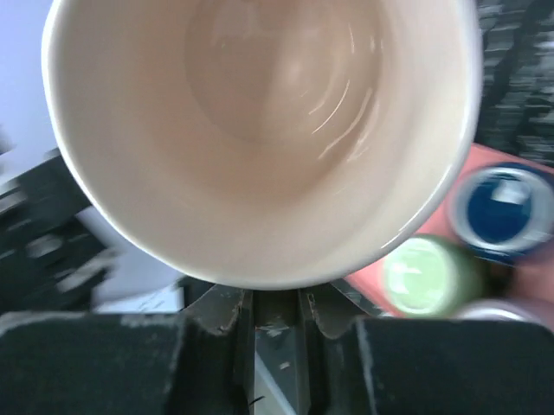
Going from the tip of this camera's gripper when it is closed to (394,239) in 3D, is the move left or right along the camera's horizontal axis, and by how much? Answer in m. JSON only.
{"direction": "right", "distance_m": 0.029}

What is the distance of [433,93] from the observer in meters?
0.081

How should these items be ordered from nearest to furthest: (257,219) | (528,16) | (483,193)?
1. (257,219)
2. (483,193)
3. (528,16)

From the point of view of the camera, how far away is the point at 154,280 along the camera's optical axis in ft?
1.818

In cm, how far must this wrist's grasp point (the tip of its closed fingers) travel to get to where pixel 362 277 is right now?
33.8

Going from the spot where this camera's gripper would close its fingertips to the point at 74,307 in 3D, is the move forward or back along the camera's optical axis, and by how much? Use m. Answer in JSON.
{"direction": "forward", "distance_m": 0.101}

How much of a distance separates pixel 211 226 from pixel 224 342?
5.2 cm

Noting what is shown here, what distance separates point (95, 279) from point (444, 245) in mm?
302

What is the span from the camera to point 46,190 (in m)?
0.265

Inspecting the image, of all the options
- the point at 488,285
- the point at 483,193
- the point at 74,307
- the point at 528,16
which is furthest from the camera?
the point at 528,16

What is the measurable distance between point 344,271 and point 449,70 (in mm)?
52

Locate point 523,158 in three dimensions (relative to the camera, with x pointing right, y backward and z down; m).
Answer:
(0.250, -0.344, -0.054)

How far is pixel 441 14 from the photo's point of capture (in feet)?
0.235

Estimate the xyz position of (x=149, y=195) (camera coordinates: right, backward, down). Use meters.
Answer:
(-0.038, -0.098, -0.004)

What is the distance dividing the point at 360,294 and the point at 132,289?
1.199 ft

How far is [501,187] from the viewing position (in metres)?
0.279

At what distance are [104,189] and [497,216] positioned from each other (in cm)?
29.6

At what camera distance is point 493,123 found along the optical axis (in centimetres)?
37.1

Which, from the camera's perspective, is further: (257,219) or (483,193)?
(483,193)

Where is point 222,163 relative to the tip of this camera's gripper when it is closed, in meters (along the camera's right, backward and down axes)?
(-0.019, 0.029, -0.036)

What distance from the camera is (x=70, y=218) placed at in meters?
0.266

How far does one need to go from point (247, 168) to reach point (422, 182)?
6.2 cm

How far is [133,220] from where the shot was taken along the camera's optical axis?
3.58 inches

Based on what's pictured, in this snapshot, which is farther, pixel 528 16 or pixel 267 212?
pixel 528 16

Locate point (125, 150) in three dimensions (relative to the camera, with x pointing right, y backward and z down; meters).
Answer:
(-0.045, -0.098, -0.018)

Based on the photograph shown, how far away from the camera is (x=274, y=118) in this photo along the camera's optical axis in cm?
12.8

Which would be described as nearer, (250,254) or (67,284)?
(250,254)
